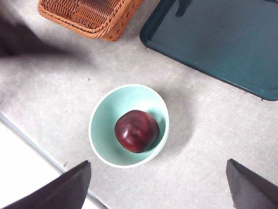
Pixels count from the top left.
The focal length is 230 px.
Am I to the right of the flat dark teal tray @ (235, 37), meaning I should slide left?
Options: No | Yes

No

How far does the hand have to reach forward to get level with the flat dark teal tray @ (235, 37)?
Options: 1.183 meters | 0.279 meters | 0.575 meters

0.279 meters

